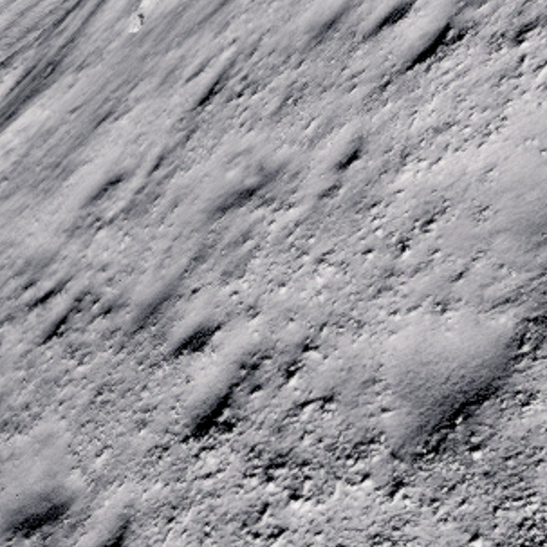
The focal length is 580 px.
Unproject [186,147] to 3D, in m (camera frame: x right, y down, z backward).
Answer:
(-1.22, -1.71, -8.71)

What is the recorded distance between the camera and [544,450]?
9.78ft

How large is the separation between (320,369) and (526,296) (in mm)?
1577

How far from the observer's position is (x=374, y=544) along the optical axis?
324 cm

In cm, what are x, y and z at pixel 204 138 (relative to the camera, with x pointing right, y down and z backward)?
(-93, -179, -847)

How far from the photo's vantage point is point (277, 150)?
22.7ft

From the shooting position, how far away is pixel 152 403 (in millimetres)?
5570

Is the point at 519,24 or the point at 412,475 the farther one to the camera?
the point at 519,24

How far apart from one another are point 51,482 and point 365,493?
3862mm

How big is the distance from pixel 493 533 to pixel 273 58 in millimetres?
7033

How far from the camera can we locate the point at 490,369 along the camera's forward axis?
350 cm

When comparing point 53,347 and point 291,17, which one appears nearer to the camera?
point 53,347

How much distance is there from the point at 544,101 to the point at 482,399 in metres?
2.51

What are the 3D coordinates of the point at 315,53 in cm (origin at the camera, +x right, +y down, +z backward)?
(53, -262, -767)

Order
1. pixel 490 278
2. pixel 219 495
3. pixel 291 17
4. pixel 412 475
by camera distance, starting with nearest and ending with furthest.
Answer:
1. pixel 412 475
2. pixel 490 278
3. pixel 219 495
4. pixel 291 17

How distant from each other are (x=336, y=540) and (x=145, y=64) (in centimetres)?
1142

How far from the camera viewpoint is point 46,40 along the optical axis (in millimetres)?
35631

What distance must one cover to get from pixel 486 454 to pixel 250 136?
212 inches

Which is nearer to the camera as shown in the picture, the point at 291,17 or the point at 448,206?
the point at 448,206

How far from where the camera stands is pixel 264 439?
4.34 metres

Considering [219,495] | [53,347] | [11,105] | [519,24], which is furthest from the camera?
[11,105]

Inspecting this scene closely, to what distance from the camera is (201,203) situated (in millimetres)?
7457

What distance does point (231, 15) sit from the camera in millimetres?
10474
